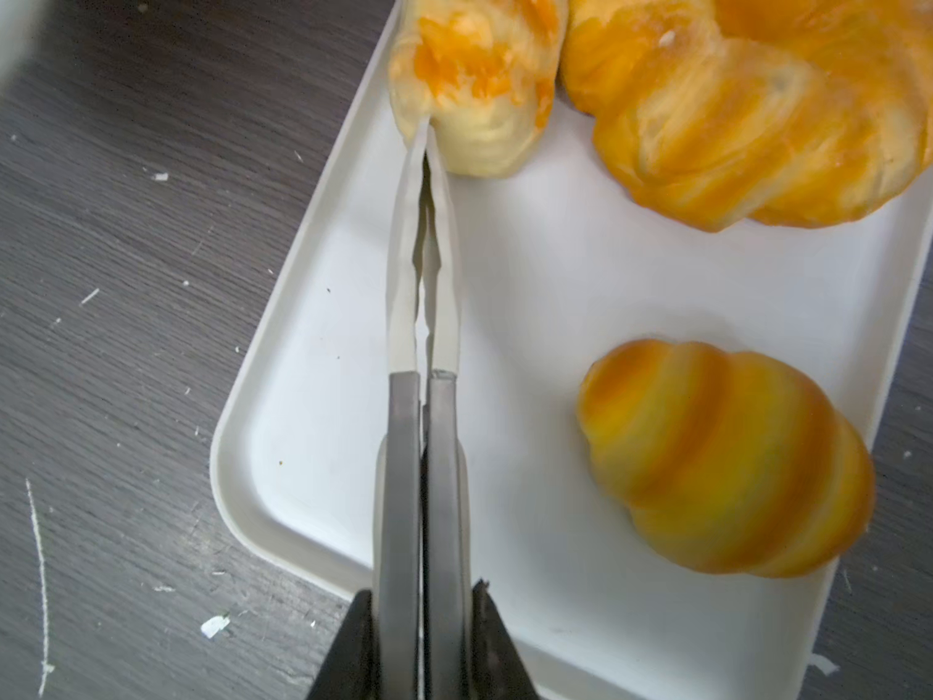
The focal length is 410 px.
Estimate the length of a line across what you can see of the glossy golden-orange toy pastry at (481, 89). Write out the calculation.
True span ≈ 5.8 cm
Opposite edges: (390, 89), (555, 89)
Span in pixels = 555 − 390 = 165 px
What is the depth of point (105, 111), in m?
0.186
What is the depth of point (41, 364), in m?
0.176
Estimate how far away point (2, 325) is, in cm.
17.9
